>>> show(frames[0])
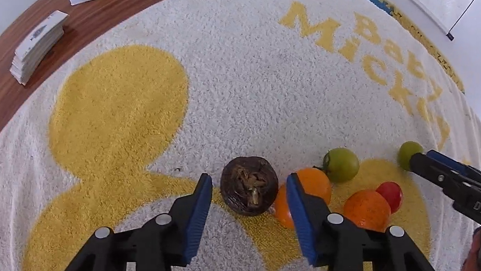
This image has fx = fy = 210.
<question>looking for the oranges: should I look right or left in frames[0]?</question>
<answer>Right.</answer>
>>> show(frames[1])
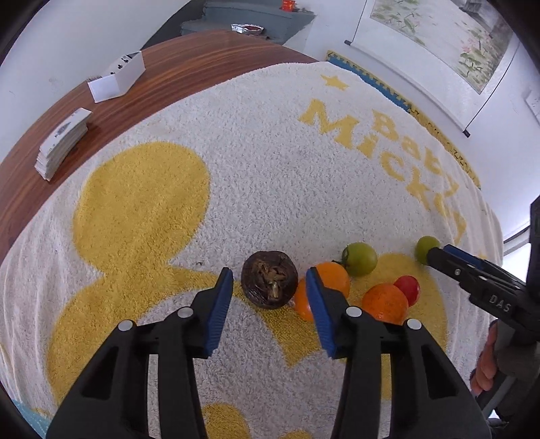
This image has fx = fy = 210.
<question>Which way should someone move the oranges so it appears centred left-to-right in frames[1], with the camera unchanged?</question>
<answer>Left.</answer>
